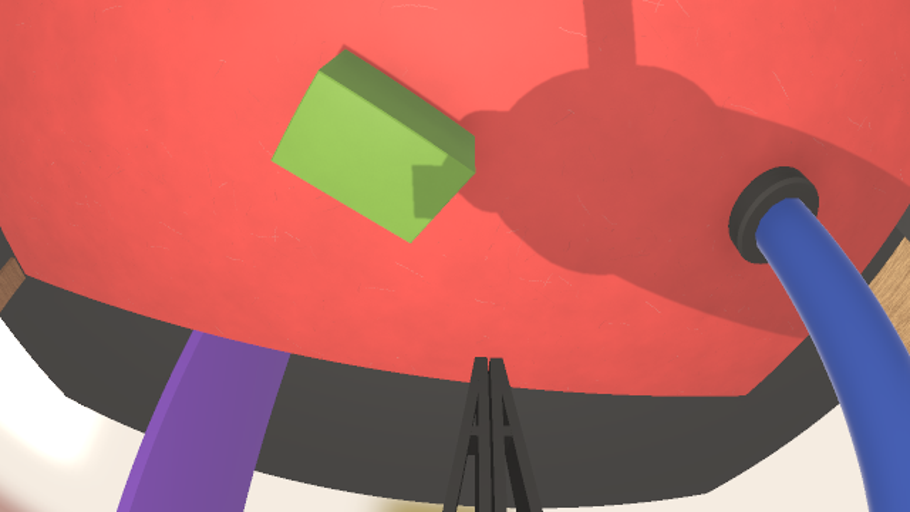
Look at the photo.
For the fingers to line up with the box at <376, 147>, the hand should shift 5.4 centimeters to the left.
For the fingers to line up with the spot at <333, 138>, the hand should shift 7.7 centimeters to the left.
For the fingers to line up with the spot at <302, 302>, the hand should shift 15.9 centimeters to the left.
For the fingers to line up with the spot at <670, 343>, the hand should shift 21.8 centimeters to the right.
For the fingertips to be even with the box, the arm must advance 12.0 centimeters.
